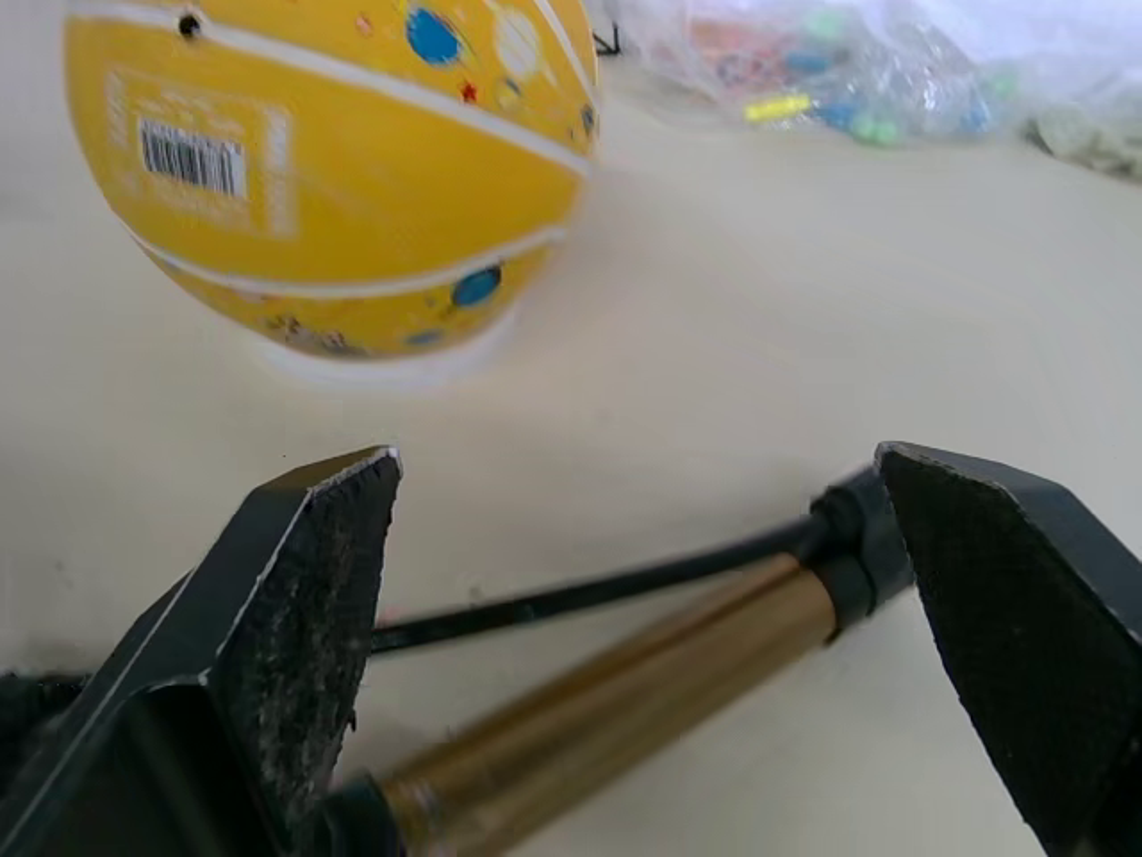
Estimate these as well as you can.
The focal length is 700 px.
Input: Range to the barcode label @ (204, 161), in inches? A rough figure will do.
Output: Around 7 inches.
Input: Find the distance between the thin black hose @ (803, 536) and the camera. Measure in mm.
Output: Around 190 millimetres.
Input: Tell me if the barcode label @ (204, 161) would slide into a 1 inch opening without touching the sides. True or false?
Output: True.
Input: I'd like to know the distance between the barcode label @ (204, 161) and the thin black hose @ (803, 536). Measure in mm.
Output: Around 185 millimetres.
